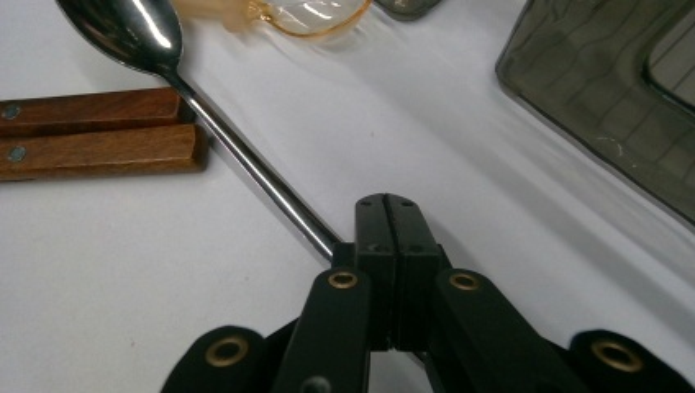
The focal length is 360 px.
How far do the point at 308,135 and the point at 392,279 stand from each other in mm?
71

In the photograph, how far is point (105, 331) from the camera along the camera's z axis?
106 millimetres

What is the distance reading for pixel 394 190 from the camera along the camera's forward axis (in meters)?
0.117

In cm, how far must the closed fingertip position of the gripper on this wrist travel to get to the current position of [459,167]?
3.4

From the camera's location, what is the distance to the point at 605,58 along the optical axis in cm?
9.5

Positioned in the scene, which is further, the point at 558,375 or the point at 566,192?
the point at 566,192

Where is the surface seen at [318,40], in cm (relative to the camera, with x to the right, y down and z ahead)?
(-1.1, -6.3, 14.2)

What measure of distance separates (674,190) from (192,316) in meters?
0.149

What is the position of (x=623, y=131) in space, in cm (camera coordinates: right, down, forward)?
(8.2, -1.9, 10.5)

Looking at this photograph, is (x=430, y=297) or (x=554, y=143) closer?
(x=430, y=297)

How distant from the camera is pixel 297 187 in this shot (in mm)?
120

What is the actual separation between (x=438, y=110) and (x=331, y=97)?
0.039 metres

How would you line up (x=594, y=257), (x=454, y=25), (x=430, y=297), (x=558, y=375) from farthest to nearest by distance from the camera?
1. (x=454, y=25)
2. (x=594, y=257)
3. (x=430, y=297)
4. (x=558, y=375)

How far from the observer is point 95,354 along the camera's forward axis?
0.340 feet

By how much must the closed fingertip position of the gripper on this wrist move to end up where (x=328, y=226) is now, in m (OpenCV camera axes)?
(-0.015, 0.003, 0.002)

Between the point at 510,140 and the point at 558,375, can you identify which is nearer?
the point at 558,375

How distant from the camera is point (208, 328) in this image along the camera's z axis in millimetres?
105

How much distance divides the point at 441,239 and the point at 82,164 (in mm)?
119

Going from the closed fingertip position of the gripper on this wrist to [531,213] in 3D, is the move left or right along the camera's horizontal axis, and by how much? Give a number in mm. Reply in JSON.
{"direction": "right", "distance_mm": 50}

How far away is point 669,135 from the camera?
0.095 meters

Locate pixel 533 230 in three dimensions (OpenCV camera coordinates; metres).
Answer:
(0.058, 0.010, 0.110)

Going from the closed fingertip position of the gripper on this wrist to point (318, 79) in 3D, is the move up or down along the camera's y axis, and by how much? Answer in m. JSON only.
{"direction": "up", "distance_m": 0.051}

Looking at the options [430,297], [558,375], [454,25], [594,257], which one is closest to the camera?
[558,375]

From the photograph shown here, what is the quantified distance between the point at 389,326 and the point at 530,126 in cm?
9.1

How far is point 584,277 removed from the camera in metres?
0.104

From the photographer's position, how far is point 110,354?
0.103m

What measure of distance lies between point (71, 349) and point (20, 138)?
75 millimetres
